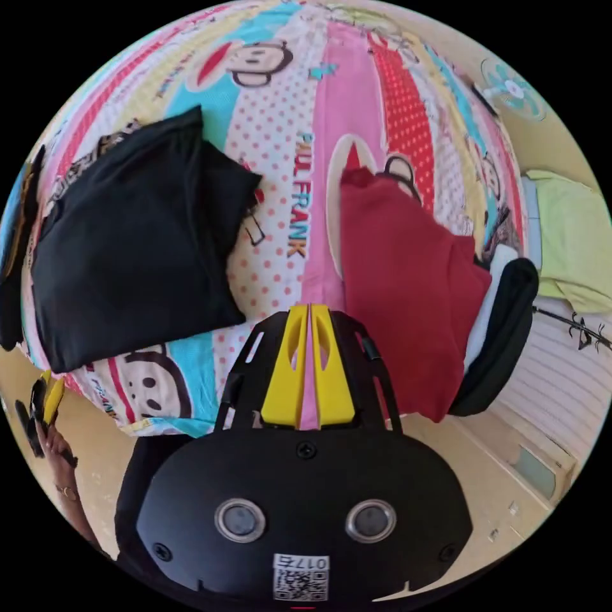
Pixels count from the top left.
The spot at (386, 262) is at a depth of 20.1 centimetres.
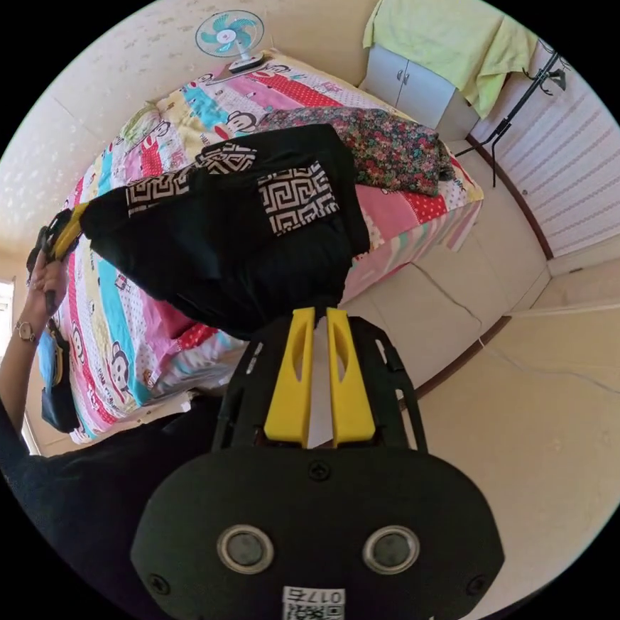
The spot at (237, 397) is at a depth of 7.1 centimetres.
